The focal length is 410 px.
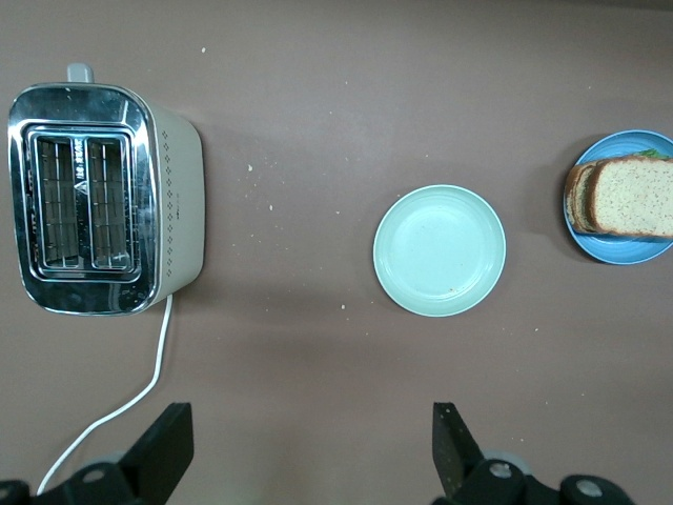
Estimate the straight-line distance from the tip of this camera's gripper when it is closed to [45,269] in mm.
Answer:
411

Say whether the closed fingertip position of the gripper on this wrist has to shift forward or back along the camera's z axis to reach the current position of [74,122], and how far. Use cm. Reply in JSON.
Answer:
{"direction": "forward", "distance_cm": 24.7}

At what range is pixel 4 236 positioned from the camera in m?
0.608

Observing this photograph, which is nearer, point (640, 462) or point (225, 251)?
point (225, 251)

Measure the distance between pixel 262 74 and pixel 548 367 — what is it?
0.636m

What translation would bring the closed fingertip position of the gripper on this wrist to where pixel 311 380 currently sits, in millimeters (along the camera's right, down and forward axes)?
(-35, 135, 488)

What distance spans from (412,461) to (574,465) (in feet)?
0.908

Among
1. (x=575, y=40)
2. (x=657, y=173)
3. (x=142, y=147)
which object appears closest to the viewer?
(x=142, y=147)

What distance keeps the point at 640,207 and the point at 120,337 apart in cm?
78.8

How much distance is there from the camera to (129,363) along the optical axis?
0.641 m

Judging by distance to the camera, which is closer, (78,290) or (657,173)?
(78,290)

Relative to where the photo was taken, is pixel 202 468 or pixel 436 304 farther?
pixel 202 468

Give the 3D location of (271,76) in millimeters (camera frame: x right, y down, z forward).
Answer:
(-98, -260, 584)

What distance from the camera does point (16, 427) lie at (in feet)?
2.141

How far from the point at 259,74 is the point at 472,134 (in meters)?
0.324

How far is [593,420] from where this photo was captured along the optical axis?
0.673 metres

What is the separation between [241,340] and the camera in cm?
64.0

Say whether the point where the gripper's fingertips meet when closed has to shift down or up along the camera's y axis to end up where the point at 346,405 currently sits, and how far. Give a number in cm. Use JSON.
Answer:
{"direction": "down", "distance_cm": 17.9}

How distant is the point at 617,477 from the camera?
27.12 inches

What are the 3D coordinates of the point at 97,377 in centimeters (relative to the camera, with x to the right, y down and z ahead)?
(-38.7, 19.2, 64.4)

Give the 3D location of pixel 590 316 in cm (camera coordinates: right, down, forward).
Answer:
(40.0, 9.5, 64.6)

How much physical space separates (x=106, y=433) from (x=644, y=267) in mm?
902

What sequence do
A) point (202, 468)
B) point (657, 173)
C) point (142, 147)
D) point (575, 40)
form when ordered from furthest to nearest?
point (202, 468), point (575, 40), point (657, 173), point (142, 147)

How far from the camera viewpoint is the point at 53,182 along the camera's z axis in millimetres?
437

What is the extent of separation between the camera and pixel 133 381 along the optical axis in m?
0.646

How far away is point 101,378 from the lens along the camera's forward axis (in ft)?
2.113

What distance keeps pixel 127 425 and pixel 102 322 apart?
175 millimetres
